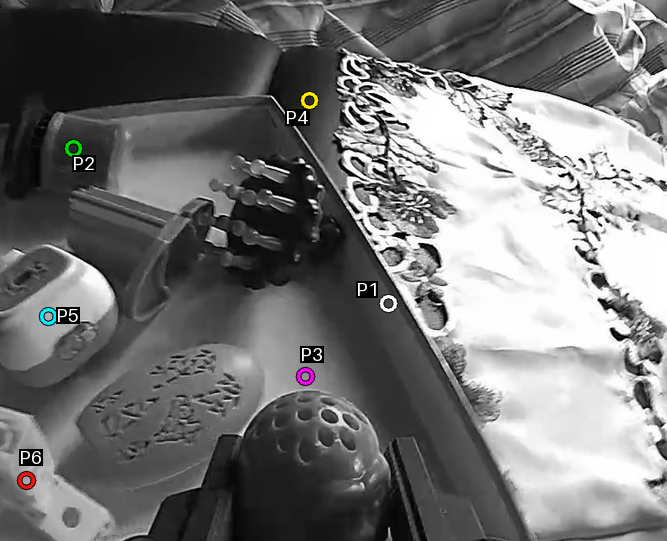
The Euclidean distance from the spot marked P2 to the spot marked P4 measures 21.2 cm.
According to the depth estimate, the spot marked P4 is 40.8 cm from the camera.
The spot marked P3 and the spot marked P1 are 5.0 cm apart.
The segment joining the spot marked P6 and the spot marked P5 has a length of 6.0 cm.
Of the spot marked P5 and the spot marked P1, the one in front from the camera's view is the spot marked P5.
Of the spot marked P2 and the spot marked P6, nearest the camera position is the spot marked P6.
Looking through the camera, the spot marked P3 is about 22.9 cm away.
